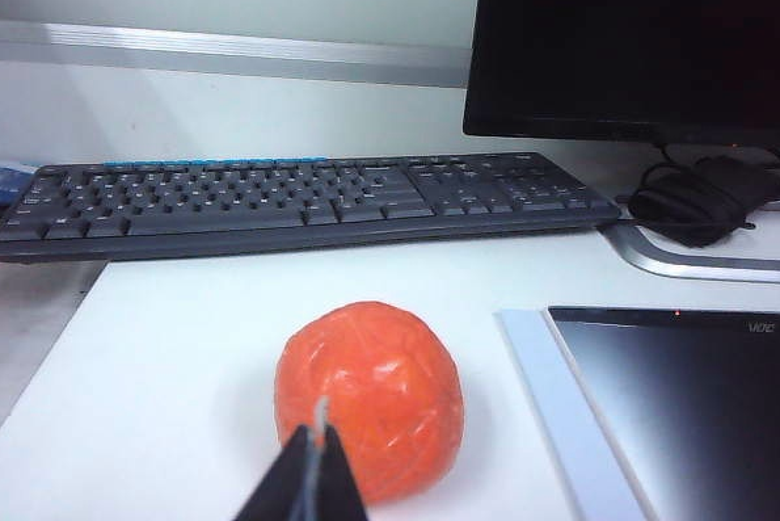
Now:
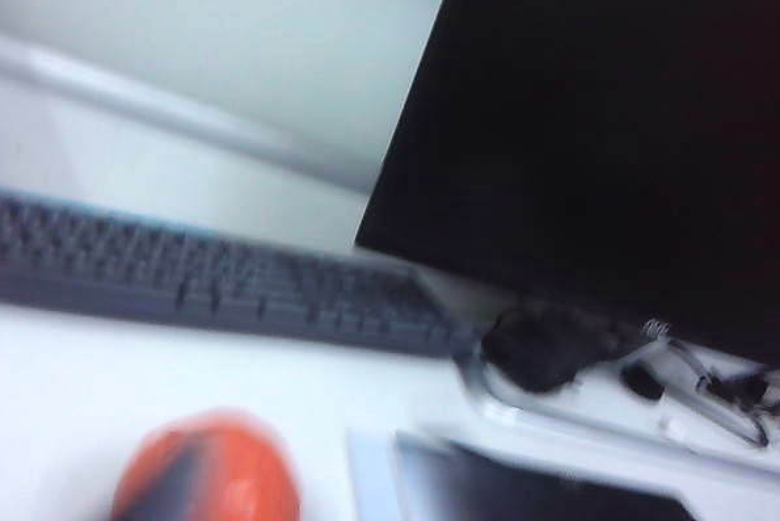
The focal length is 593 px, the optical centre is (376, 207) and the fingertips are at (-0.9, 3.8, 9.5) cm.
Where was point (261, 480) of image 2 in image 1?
[409, 357]
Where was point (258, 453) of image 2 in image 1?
[400, 333]
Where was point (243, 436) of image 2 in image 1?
[381, 321]
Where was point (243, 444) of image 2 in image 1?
[382, 328]
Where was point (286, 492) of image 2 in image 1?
[439, 367]
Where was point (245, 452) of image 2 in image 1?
[386, 333]
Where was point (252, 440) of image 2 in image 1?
[391, 323]
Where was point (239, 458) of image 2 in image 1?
[381, 340]
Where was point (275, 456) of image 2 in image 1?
[419, 335]
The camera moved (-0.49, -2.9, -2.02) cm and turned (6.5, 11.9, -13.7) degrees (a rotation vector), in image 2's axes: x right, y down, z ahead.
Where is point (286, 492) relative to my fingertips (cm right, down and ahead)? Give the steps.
Match in image 1: (439, 367)
Lens distortion: small
With the camera's turn undone = (439, 367) rotated by (-6.5, -11.9, 13.7) degrees = (267, 439)
Parallax in y = 439 - 492 = -53 px
Pixels from centre = 439 - 207 = 232 px
Depth = (focal length * move down - pixels from centre * move ahead) / parallax = (593 * (-2.9) - 232 * (-2.02)) / (-53) = (-1719.7 - (-468.64)) / (-53) = -1251.06 / (-53) = 23.6 cm
Right of the camera = (x - centre x) * depth / focal length = (286 - 376) * 23.6 / 593 = -3.6 cm
Down from the camera = (y - centre y) * depth / focal length = (492 - 207) * 23.6 / 593 = 11.3 cm
Offset = (right, down, depth) - fingertips = (-3.6, 11.3, 23.6) - (-0.9, 3.8, 9.5) = (-2.7, 7.5, 14.1) cm
Would closing now pinch that exact spot? no
